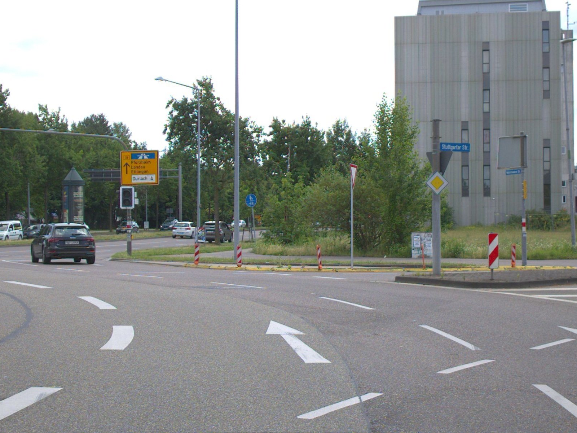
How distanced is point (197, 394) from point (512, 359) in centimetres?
411

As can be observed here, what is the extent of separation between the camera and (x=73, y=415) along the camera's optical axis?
849cm

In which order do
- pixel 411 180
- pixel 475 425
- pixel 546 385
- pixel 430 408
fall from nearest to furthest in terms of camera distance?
pixel 475 425
pixel 430 408
pixel 546 385
pixel 411 180

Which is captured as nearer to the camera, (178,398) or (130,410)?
(130,410)

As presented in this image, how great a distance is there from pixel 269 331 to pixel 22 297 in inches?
255

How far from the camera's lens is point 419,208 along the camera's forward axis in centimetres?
4927

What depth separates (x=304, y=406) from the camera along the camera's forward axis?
9.25 meters

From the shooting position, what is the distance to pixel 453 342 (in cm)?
1413

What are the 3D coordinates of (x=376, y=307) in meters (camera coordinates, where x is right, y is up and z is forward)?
(1.36, -1.40, 19.15)

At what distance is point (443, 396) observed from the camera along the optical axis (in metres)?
9.97

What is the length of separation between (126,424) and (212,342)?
5264 mm

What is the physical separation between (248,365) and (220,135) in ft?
220

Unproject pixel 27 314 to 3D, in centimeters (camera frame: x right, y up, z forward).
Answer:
(-355, -133, 1677)

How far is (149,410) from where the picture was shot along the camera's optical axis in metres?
8.90

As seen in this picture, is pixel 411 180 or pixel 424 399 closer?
pixel 424 399

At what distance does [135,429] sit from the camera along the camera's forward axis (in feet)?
26.5

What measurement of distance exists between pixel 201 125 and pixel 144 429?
70.6m

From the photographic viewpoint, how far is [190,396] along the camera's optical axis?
371 inches

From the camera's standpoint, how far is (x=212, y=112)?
77.5 meters

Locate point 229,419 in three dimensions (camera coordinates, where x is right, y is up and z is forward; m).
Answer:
(-0.41, -1.40, 8.55)

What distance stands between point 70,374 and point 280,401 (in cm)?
217

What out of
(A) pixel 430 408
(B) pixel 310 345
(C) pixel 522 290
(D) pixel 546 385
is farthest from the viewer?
(C) pixel 522 290

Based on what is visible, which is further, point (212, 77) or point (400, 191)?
point (212, 77)
